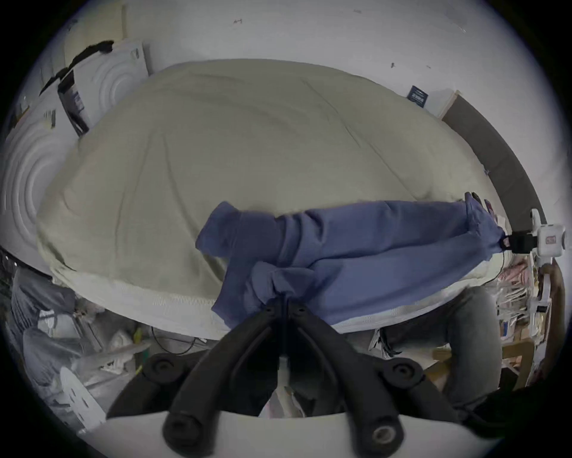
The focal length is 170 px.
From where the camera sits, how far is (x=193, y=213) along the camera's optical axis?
0.572 feet

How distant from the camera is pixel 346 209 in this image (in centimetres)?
19.0

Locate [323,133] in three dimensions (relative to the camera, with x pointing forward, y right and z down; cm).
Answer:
(27.1, 6.7, -17.6)

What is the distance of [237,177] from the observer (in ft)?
0.664

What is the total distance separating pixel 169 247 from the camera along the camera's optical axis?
158 millimetres

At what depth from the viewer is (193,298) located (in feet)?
0.498

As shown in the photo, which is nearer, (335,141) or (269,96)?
(335,141)

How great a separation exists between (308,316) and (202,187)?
18.5cm

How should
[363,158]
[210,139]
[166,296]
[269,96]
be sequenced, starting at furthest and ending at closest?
[269,96] → [363,158] → [210,139] → [166,296]

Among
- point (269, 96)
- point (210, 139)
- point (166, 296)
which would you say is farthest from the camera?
point (269, 96)

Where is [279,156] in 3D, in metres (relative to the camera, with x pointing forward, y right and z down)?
(0.227, -0.010, -0.104)

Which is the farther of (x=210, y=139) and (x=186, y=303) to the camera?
(x=210, y=139)

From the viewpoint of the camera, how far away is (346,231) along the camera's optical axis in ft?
0.584

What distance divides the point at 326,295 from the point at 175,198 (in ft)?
0.671

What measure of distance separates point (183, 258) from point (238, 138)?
0.633ft

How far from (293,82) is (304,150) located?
348mm

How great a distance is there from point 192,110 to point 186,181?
211 mm

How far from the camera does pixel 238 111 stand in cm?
26.8

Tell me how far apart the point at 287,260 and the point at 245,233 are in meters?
0.045

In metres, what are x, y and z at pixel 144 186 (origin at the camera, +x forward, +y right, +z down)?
(0.178, -0.201, -0.061)

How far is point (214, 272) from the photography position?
16.1 centimetres

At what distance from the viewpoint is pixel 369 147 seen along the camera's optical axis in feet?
0.918
